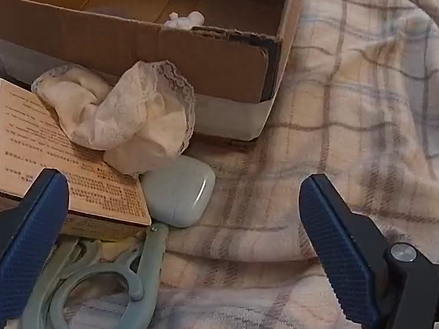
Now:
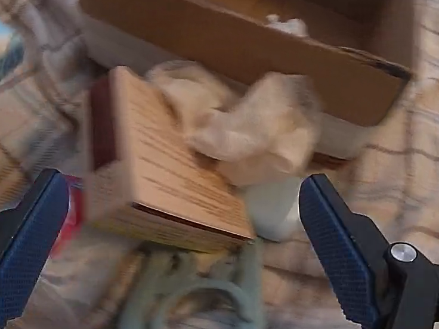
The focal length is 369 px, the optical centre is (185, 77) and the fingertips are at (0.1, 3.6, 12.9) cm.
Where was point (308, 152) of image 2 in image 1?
[185, 134]
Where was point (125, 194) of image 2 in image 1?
out of view
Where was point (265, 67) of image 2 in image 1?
[137, 58]
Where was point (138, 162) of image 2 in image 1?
[5, 158]
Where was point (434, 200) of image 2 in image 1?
[350, 171]
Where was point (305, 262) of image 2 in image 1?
[210, 245]
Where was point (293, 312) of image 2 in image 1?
[188, 293]
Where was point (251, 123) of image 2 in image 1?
[117, 112]
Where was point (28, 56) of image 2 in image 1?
out of view
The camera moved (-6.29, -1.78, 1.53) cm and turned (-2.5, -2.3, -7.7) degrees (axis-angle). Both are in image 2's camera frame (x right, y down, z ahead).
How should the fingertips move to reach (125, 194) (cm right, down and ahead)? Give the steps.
Same point in image 1: out of view, so can't triangulate
Depth by eye ≈ 13.6 cm
Right of the camera ≈ -2.3 cm
Down from the camera ≈ 4.5 cm
From the fingertips = (right, down, depth) − fingertips = (-2.3, 4.5, 13.6) − (0.1, 3.6, 12.9) = (-2.4, 0.9, 0.7) cm
Is that point where the fingertips would close? maybe
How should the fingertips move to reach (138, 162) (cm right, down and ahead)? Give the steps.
Same point in image 1: (5, 158)
Lens distortion: too large to triangulate
Depth by eye ≈ 14.7 cm
Right of the camera = (x − centre x) × depth / focal length = (138 − 185) × 14.7 / 369 = -1.9 cm
Down from the camera = (y − centre y) × depth / focal length = (162 − 77) × 14.7 / 369 = 3.4 cm
From the fingertips = (right, down, depth) − fingertips = (-1.9, 3.4, 14.7) − (0.1, 3.6, 12.9) = (-2.0, -0.2, 1.8) cm
Is that point where the fingertips would close? no
